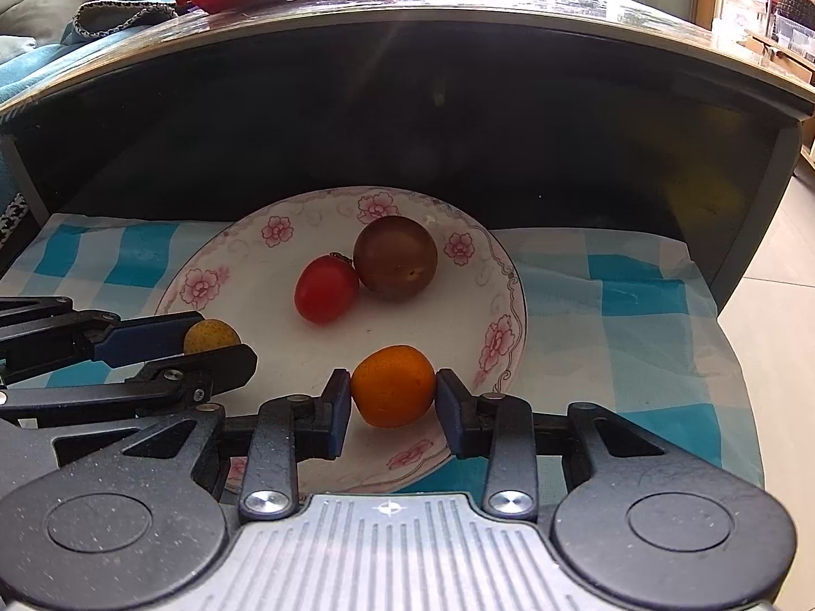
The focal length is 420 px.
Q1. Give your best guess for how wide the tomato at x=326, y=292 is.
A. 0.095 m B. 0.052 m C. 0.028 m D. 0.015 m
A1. C

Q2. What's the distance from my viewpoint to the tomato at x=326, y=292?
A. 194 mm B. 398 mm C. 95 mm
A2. A

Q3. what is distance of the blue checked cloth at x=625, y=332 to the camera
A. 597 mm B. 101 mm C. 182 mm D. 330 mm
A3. C

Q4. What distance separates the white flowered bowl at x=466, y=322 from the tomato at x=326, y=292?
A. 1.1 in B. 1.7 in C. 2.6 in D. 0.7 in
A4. C

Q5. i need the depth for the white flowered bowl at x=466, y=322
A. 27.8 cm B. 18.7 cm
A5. B

